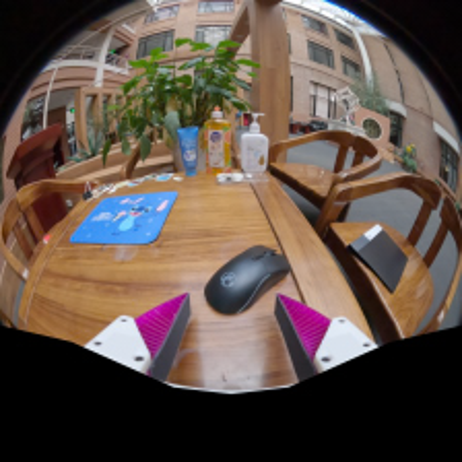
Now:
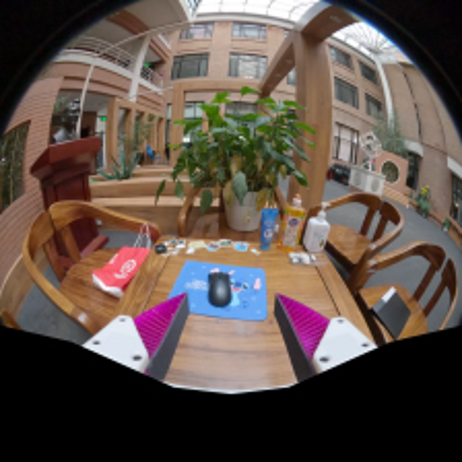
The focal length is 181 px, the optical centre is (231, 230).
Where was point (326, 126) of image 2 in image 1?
[284, 70]
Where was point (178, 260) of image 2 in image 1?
[96, 201]
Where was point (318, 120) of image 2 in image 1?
[274, 64]
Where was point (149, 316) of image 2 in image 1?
on the gripper
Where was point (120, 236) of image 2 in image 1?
hidden
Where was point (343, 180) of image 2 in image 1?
hidden
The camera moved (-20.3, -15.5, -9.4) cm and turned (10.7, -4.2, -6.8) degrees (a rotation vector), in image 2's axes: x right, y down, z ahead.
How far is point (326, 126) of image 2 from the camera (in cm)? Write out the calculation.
Same point in image 1: (284, 70)
Lens distortion: too large to triangulate
Depth by eye ≈ 134.6 cm
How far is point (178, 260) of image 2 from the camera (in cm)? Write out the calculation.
Same point in image 1: (96, 201)
Lens distortion: too large to triangulate
Depth by eye ≈ 58.4 cm
